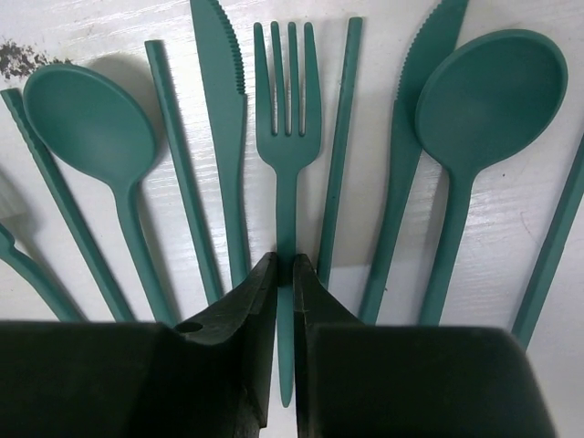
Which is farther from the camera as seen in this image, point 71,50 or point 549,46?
point 71,50

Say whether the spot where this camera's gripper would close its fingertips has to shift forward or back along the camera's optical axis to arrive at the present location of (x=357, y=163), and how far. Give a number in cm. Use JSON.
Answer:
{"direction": "back", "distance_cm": 1.9}

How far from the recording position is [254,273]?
117 millimetres

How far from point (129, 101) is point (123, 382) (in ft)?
0.347

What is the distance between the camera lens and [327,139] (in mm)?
127

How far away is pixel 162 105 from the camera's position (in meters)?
0.124

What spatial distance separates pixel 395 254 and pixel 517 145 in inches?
2.29

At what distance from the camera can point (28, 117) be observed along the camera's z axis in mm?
119

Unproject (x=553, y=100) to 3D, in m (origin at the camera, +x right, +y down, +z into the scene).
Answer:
(0.076, -0.034, 0.106)

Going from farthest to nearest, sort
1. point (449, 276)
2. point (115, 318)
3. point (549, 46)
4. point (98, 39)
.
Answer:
point (115, 318) → point (449, 276) → point (98, 39) → point (549, 46)

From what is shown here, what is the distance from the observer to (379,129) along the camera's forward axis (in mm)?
124

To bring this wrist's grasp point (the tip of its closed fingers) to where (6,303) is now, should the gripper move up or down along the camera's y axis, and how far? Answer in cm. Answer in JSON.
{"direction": "down", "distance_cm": 2.4}

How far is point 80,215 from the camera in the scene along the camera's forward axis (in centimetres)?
14.9

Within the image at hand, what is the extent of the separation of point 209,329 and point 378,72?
0.308 feet

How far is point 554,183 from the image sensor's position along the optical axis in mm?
128

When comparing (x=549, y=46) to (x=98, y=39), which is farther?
(x=98, y=39)

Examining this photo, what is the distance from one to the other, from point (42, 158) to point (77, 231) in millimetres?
32

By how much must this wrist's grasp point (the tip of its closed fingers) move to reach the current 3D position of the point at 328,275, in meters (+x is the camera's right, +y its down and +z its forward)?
(0.018, 0.006, 0.002)

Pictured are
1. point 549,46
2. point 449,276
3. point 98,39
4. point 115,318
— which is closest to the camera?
point 549,46

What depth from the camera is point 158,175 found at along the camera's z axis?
0.138 metres

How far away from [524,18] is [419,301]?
0.109 meters

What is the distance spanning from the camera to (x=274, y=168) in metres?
0.131

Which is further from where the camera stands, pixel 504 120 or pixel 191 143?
pixel 191 143

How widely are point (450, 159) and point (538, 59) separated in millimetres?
37

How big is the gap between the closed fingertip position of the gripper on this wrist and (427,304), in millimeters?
63

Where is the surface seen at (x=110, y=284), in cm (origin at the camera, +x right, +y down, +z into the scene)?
(-8.6, 3.1, 16.2)

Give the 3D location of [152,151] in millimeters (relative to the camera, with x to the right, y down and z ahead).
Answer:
(-52, -23, 126)
